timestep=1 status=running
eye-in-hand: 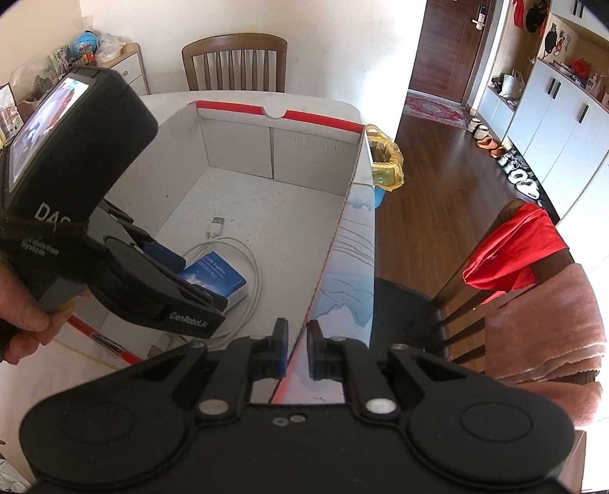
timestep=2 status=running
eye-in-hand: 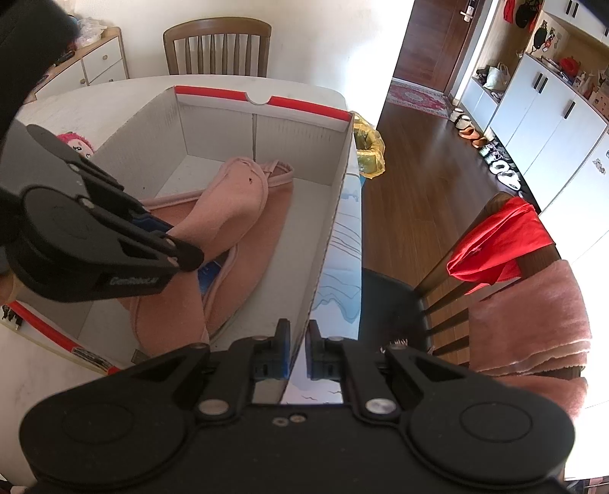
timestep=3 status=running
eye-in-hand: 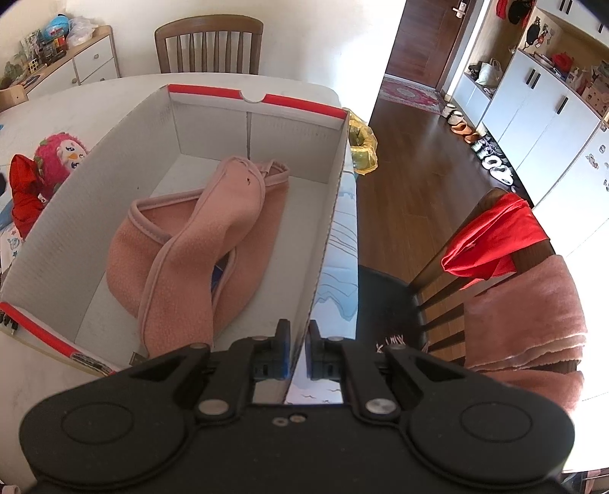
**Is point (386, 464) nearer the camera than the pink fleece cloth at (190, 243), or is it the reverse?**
point (386, 464)

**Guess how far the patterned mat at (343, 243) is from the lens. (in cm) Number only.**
29.5

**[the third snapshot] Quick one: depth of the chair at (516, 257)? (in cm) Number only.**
36.1

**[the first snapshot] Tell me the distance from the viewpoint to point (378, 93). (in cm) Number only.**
109.3

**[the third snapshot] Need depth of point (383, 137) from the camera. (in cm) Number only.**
172.1

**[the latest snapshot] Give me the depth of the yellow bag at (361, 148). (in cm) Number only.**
117.6

